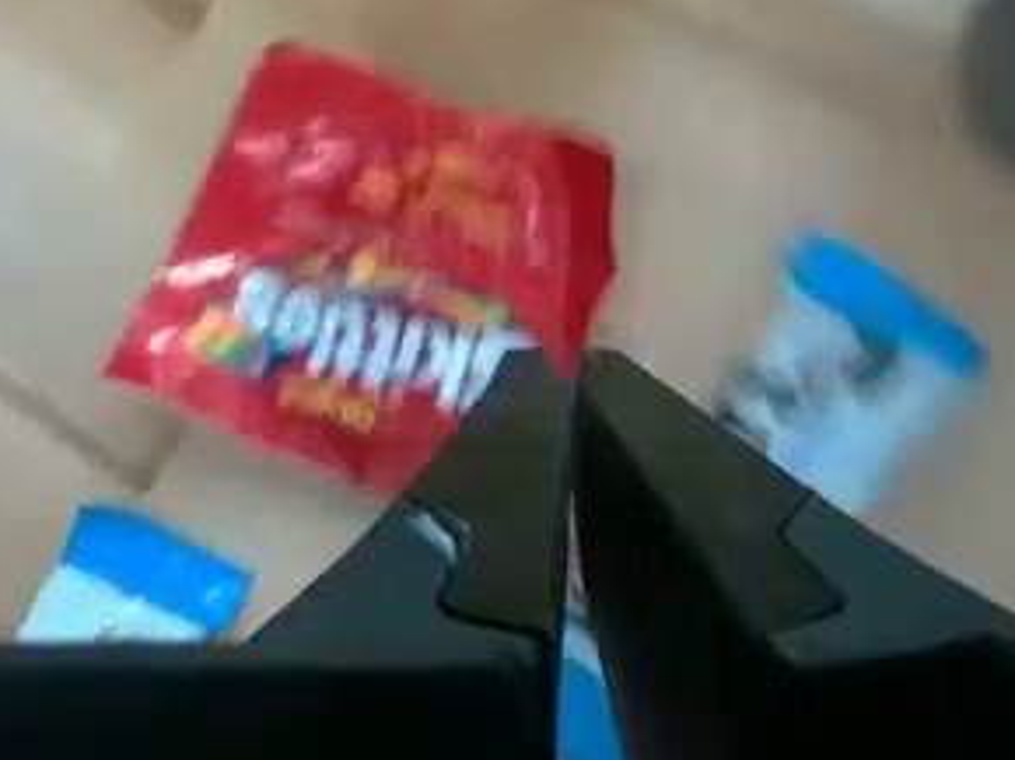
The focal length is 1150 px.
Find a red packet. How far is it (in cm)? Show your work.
Location: (390, 257)
Edge pixels: (302, 456), (454, 106)
Apparent span = √((454 - 302)² + (456 - 106)²) = 382 px
Actual span ≈ 6.8 cm
Depth = focal length · actual span / apparent span = 1150 · 6.8 / 382 = 20.5 cm
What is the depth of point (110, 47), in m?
0.232
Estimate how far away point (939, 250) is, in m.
0.193
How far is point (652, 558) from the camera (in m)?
0.076
